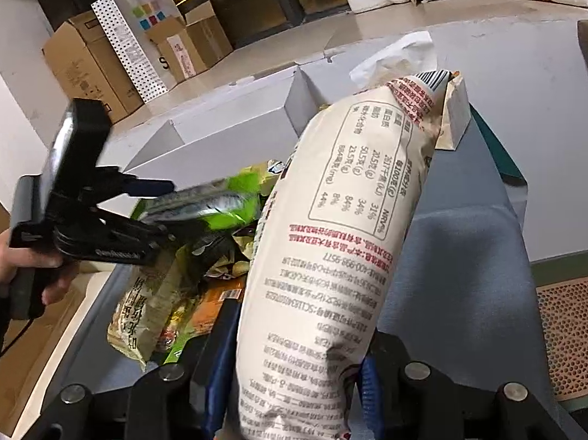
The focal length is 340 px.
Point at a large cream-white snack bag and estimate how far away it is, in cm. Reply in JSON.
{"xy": [330, 260], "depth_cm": 8.1}
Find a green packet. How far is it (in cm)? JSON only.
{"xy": [210, 208], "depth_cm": 30.2}
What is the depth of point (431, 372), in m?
0.074
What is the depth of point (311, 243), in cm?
8.5
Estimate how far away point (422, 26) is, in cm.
44.7
